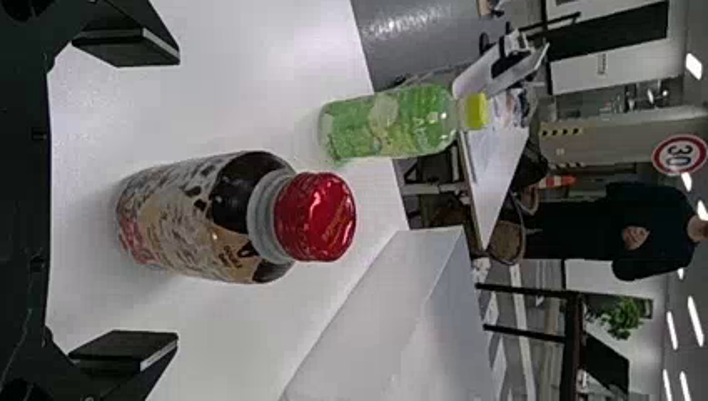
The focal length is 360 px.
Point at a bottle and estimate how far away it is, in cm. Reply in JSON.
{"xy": [227, 218], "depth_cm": 15.0}
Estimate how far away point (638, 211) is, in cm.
188.4
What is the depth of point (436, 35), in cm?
306.1
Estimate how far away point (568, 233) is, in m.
2.09
